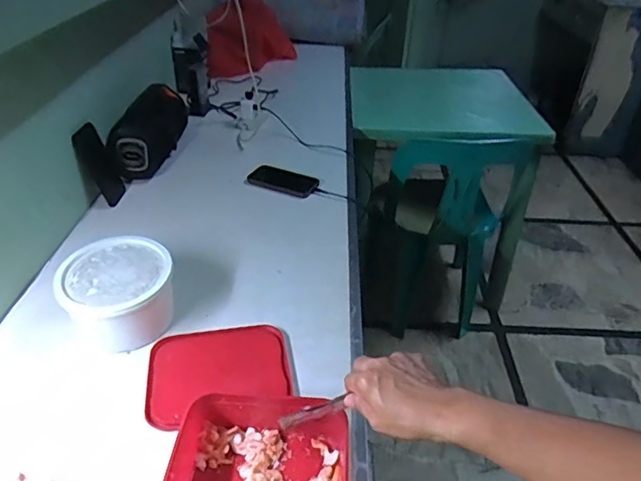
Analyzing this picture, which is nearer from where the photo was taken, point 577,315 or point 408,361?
point 408,361

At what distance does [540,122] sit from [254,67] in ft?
3.35

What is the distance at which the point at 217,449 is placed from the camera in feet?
2.06

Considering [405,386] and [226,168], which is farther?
[226,168]

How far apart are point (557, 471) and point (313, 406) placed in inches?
11.20

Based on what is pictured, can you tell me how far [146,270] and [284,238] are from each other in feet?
1.02

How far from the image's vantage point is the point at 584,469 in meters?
0.39

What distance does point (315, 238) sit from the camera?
1.01m

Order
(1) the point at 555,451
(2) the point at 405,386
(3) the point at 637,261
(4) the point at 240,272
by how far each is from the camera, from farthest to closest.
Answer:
(3) the point at 637,261, (4) the point at 240,272, (2) the point at 405,386, (1) the point at 555,451

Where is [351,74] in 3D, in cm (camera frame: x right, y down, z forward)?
(11.1, -60.1, 183.7)

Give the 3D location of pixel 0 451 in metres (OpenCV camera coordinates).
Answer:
(-0.376, 0.247, 0.597)

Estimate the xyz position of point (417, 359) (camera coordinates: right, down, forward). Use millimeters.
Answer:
(97, 119, 510)

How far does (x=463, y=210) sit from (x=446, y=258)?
0.56m

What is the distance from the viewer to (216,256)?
95.1 centimetres

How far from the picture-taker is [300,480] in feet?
1.99

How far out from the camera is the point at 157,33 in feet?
4.61

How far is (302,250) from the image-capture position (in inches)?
38.75

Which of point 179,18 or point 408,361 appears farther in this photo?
point 179,18

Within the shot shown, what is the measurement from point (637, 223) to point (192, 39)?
2040 millimetres

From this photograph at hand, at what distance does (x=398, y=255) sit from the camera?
6.598 feet

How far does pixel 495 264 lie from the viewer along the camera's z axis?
1.99 m

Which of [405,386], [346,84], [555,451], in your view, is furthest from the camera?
[346,84]

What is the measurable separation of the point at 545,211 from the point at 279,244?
1.75 meters
